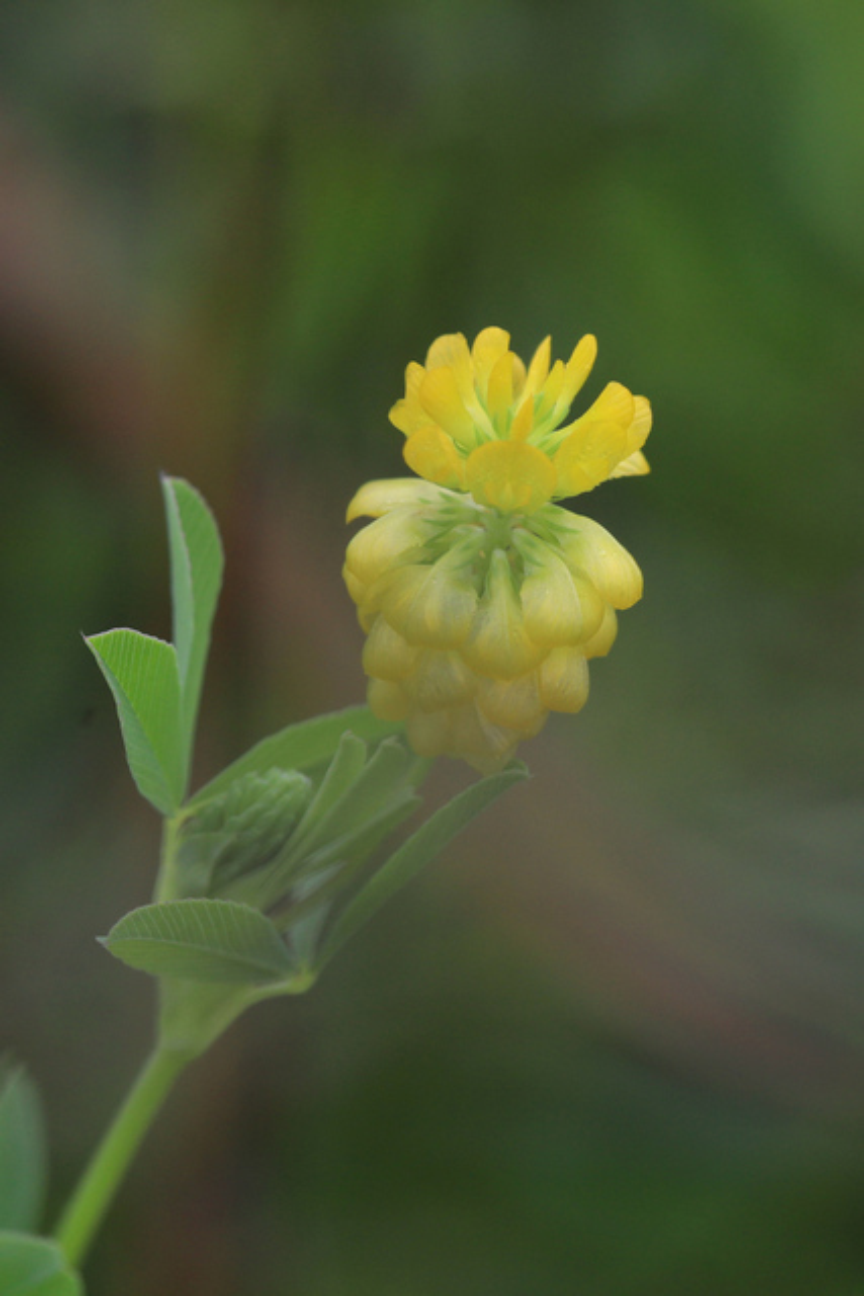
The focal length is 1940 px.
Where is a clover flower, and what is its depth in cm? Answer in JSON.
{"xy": [490, 547], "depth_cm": 7.3}
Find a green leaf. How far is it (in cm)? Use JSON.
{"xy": [193, 588], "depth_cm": 8.1}
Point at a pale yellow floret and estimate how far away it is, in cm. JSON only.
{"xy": [500, 628], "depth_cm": 6.9}
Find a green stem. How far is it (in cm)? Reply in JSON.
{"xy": [116, 1153], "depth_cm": 7.9}
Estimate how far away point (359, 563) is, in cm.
7.1
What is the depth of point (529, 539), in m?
0.073
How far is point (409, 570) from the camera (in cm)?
7.1
